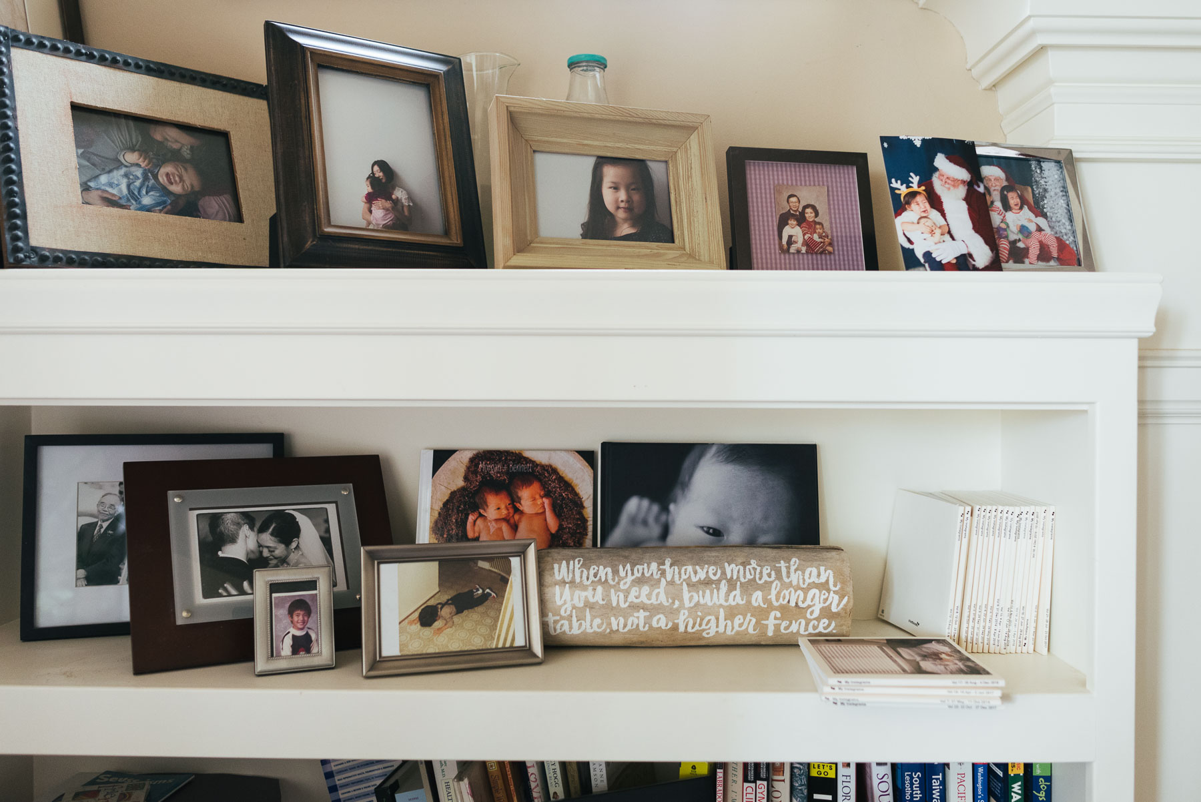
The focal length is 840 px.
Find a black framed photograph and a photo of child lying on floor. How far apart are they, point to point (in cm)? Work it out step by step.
Black framed photograph: at (240, 540), depth ≈ 87.1 cm
Photo of child lying on floor: at (450, 606), depth ≈ 84.1 cm
Gap across the image ≈ 23.1 cm
Depth gap = 87.1 − 84.1 = 3.0 cm
Total distance = √(gap across the image² + depth gap²) = √(23.1² + 3.0²) = 23.3 cm
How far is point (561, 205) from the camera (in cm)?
87.0
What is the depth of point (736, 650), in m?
0.874
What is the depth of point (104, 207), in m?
0.803
